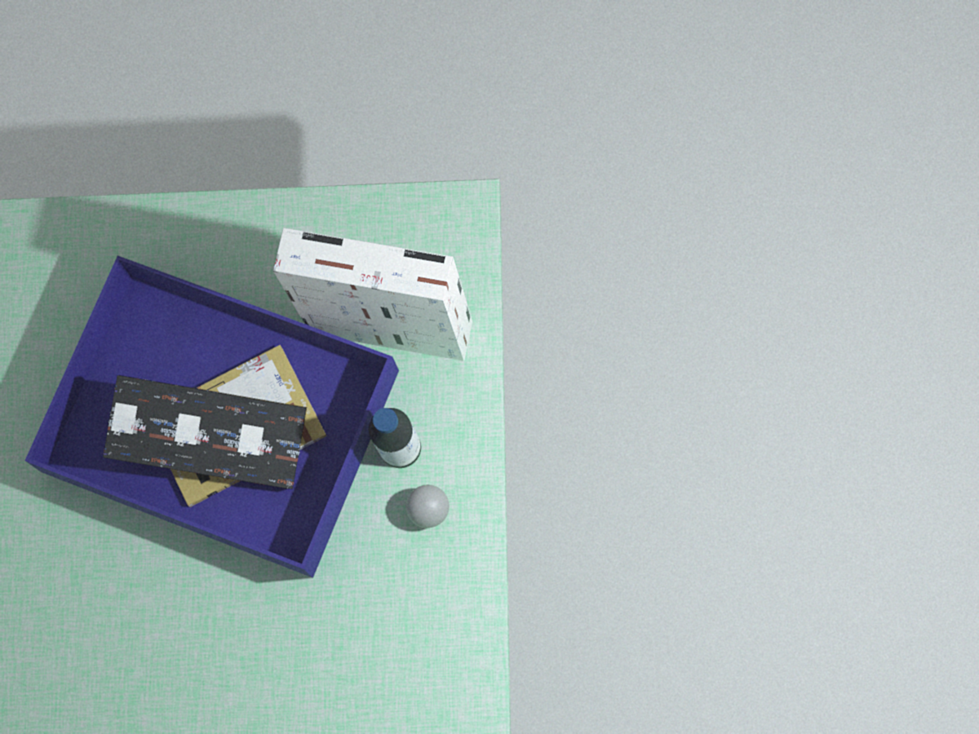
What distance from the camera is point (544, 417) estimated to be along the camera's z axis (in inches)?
133.80

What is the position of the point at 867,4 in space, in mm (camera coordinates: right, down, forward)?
(654, -628, 3540)

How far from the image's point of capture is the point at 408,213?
2.798m

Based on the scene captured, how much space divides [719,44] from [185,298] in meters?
1.202

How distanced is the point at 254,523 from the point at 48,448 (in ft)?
0.971

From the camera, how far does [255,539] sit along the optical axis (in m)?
2.697

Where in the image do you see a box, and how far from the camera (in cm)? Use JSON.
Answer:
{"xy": [205, 431], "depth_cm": 267.4}

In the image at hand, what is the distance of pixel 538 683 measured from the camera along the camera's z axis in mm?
3289

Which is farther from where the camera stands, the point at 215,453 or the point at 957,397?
the point at 957,397

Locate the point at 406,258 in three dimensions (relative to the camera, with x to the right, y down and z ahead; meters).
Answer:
(-0.100, -0.132, 2.477)

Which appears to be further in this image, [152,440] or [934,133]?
[934,133]

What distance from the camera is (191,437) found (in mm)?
2673

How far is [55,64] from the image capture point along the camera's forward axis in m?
3.627

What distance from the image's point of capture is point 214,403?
8.772 ft

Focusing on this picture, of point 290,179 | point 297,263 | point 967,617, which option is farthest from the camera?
point 290,179

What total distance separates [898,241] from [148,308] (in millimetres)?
1323

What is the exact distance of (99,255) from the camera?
2.816m

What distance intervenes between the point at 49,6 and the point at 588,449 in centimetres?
126.2

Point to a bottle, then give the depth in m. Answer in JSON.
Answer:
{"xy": [395, 437], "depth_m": 2.579}
